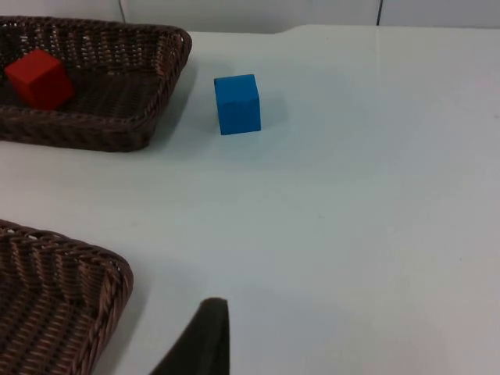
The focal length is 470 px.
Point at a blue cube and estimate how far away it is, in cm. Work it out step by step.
Location: (238, 104)
Endpoints: (234, 75), (242, 133)
Span in pixels = √((242 - 234)² + (133 - 75)²) = 59 px
Actual span ≈ 6.9 cm
Depth = focal length · actual span / span in pixels = 470 · 6.9 / 59 = 55.0 cm
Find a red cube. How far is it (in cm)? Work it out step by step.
Location: (38, 78)
Endpoints: (19, 95), (63, 67)
Span in pixels = √((63 - 19)² + (95 - 67)²) = 52 px
Actual span ≈ 6.7 cm
Depth = focal length · actual span / span in pixels = 470 · 6.7 / 52 = 60.6 cm
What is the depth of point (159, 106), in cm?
53.7
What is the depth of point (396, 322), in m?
0.413
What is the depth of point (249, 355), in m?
0.401
